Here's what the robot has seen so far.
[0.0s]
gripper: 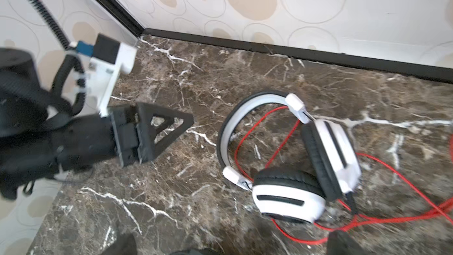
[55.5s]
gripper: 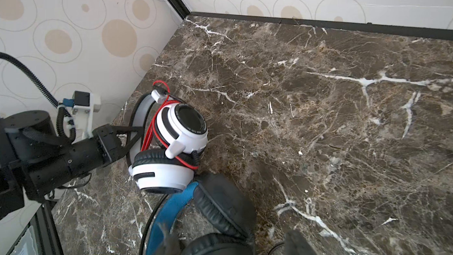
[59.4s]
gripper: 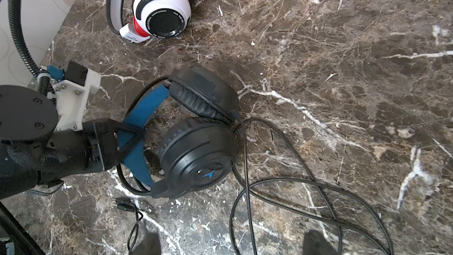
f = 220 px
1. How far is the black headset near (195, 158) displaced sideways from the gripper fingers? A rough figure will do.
Left 4 cm.
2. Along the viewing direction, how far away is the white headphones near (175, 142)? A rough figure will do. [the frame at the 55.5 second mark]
34 cm.
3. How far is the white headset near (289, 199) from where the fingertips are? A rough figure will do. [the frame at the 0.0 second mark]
19 cm.
